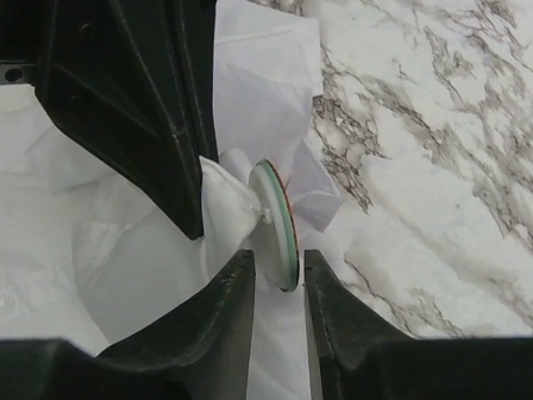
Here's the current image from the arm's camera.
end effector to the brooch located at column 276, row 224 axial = 1.4 centimeters.
